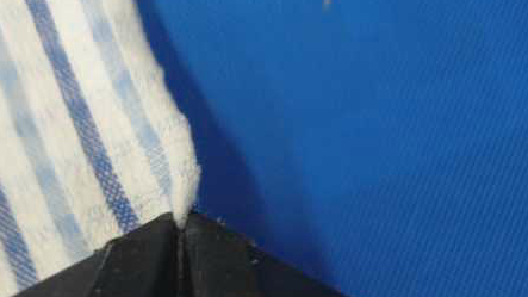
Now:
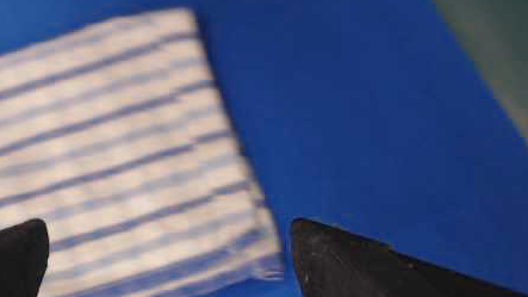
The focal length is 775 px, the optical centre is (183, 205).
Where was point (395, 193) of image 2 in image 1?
out of view
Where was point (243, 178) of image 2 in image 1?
out of view
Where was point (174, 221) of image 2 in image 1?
out of view
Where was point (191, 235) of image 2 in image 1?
out of view
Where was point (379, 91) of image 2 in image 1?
out of view
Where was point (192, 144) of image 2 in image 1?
out of view
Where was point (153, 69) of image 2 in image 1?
out of view
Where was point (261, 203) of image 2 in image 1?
out of view
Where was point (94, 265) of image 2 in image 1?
out of view
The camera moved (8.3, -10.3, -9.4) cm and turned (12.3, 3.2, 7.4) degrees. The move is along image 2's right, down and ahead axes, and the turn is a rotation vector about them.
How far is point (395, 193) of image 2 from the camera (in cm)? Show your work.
Match in image 1: out of view, so can't triangulate
Estimated depth ≈ 33.8 cm
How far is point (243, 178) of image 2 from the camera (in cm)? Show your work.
Match in image 1: out of view, so can't triangulate
Estimated depth ≈ 34.0 cm
